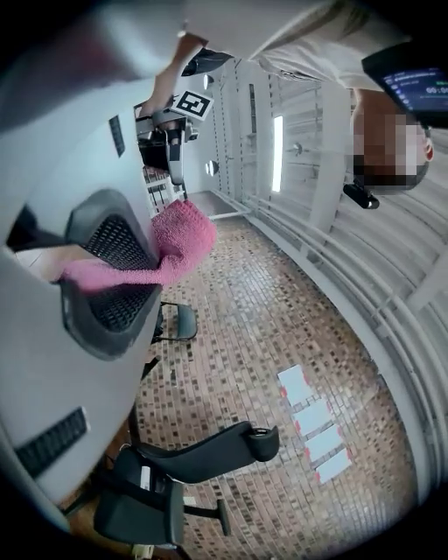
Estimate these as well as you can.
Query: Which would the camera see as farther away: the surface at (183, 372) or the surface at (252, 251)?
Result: the surface at (252, 251)
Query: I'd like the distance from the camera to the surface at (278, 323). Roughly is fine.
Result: approximately 1.3 m
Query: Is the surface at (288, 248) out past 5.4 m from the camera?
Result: no
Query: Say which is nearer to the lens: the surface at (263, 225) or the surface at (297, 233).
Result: the surface at (297, 233)
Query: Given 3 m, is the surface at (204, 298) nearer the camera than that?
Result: yes
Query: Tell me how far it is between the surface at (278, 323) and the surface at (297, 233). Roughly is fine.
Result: approximately 1.6 m
